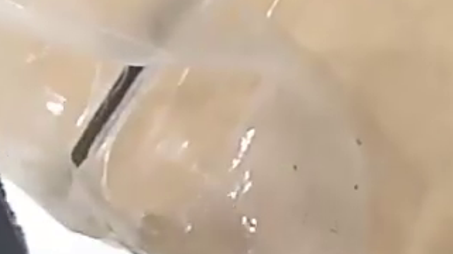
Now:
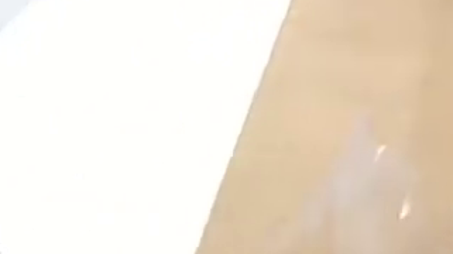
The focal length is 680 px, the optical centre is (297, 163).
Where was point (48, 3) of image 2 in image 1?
out of view
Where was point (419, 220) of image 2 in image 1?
out of view
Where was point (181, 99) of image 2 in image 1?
out of view
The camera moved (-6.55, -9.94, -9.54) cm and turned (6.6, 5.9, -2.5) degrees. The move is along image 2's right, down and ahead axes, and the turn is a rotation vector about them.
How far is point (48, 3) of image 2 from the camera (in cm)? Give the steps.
Match in image 1: out of view, so can't triangulate
Depth ~ 61.0 cm
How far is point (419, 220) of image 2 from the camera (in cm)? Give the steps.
Match in image 1: out of view, so can't triangulate
Depth ~ 30.7 cm
